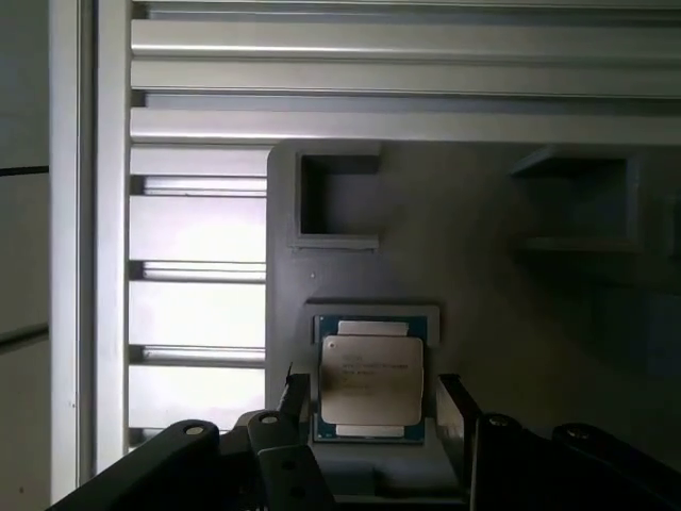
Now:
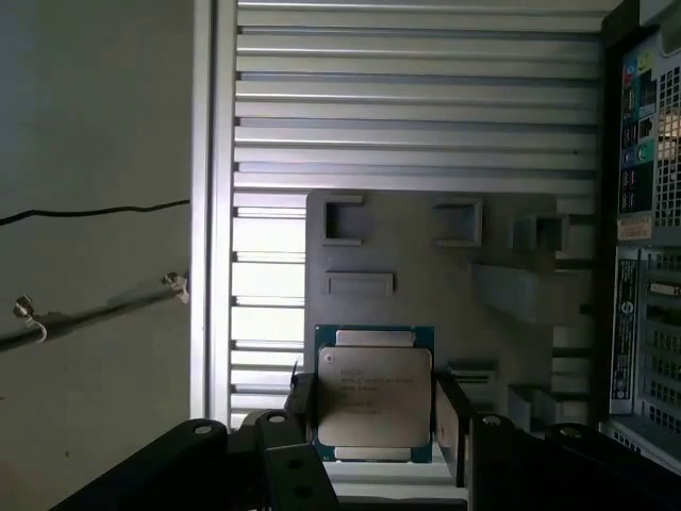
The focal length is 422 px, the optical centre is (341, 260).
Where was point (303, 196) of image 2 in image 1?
[263, 153]
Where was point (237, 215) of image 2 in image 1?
[141, 192]
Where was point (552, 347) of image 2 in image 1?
out of view
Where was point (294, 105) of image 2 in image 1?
out of view
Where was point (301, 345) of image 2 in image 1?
hidden
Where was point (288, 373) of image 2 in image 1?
hidden
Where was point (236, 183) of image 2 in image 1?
[136, 131]
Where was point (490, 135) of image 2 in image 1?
[626, 34]
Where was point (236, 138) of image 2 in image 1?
[135, 45]
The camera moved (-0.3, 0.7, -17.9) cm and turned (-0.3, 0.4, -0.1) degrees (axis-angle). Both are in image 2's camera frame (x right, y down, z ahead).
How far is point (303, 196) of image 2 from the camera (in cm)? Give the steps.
Match in image 1: (263, 153)
Lens distortion: small
Without the rotation = (263, 153) rotated by (0.3, -0.4, 0.1) degrees = (260, 150)
Shift in y = 150 − 196 = -46 px
Pixels from centre = 150 − 260 = -110 px
Depth = (focal length × move down − pixels from centre × move ahead) / shift = (422 × 0.7 − (-110) × (-17.9)) / (-46) = (295.4 − 1969) / (-46) = -1673.6 / (-46) = 36.4 cm
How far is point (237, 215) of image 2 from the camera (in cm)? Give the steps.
Match in image 1: (141, 192)
Lens distortion: small
Without the rotation = (141, 192) rotated by (0.3, -0.4, 0.1) degrees = (137, 189)
Shift in x = 137 − 237 = -100 px
Pixels from centre = 137 − 341 = -204 px
Depth = (focal length × move right − pixels from centre × move ahead) / shift = (422 × (-0.3) − (-204) × (-17.9)) / (-100) = (-126.6 − 3651.6) / (-100) = -3778.2 / (-100) = 37.8 cm
